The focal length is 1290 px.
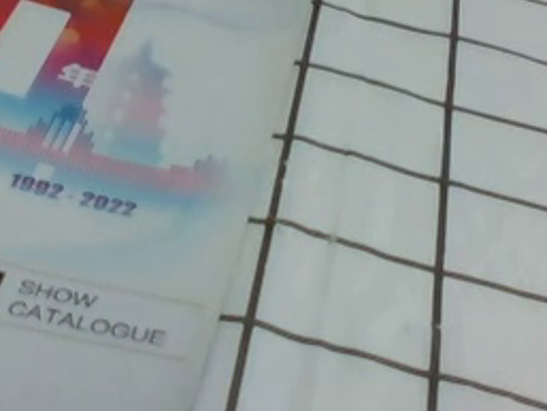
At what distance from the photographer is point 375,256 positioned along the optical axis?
348mm

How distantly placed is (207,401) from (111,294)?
0.035m

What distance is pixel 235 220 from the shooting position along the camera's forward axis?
1.124 ft

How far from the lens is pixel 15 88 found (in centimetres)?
35.4

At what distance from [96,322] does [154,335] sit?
0.014m

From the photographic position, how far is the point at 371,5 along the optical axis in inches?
17.36

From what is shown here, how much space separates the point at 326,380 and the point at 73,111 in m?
0.104

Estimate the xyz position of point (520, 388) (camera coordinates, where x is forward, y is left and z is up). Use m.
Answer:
(0.326, -0.061, -0.045)

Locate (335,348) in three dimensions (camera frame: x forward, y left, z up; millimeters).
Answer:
(320, -15, -35)

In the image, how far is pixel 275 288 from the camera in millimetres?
330

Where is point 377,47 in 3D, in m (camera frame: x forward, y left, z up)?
(0.422, -0.034, 0.051)

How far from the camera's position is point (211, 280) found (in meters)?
0.324

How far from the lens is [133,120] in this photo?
0.357m

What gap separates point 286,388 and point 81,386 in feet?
0.164

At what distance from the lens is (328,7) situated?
1.422 ft

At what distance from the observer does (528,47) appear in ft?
1.456

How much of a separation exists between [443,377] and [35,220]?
0.108m

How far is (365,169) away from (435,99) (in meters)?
0.048
